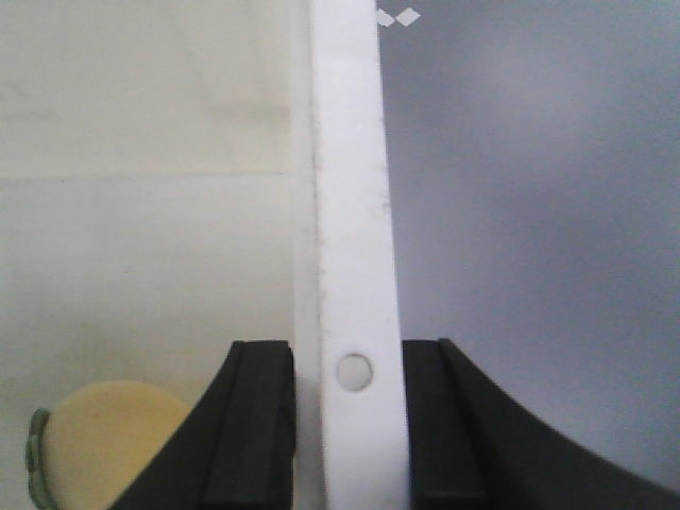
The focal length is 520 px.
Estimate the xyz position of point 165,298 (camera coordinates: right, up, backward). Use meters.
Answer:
(-0.105, -0.037, -0.319)

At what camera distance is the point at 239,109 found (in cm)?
26.3

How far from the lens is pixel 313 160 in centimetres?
11.1

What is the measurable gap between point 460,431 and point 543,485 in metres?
0.022

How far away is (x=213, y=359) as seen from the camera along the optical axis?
0.989ft

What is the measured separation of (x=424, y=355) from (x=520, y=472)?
3.8 cm

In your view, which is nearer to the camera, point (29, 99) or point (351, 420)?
point (351, 420)

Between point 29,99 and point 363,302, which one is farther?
point 29,99

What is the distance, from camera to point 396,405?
87 millimetres

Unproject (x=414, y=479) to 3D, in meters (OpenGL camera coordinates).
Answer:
(0.011, -0.035, -0.077)

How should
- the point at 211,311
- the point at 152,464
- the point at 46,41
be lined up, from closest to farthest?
1. the point at 152,464
2. the point at 46,41
3. the point at 211,311

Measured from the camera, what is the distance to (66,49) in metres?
0.211

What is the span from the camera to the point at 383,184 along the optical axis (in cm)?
10.7

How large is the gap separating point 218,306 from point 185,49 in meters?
0.157

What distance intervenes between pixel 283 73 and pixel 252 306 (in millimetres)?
146

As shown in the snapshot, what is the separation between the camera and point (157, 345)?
303mm

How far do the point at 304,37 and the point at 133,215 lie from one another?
252 millimetres

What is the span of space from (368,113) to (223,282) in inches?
9.17

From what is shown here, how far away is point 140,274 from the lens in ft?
1.071

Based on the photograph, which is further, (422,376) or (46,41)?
(46,41)

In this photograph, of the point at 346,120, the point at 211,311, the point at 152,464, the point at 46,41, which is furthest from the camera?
the point at 211,311

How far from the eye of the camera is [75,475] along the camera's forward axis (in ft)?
0.805

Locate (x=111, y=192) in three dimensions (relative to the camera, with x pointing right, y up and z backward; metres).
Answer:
(-0.148, 0.029, -0.342)
